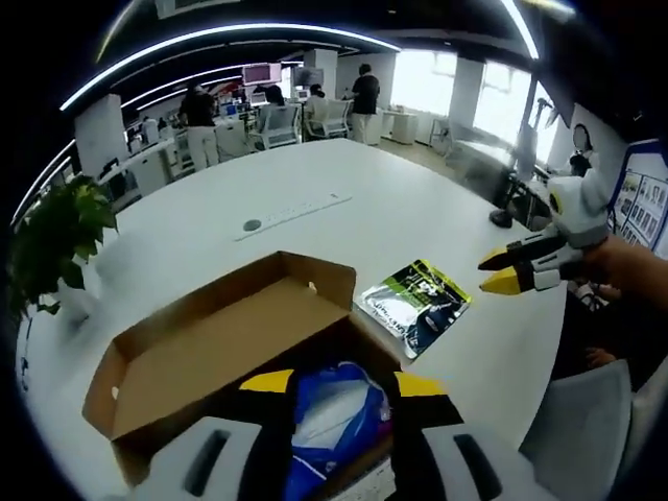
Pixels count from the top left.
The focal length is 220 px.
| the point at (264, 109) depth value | 69.7 inches |
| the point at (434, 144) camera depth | 138.2 inches |
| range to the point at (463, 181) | 73.0 inches |
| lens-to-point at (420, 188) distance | 23.6 inches |
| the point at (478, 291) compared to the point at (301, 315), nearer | the point at (301, 315) |
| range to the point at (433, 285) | 13.0 inches |
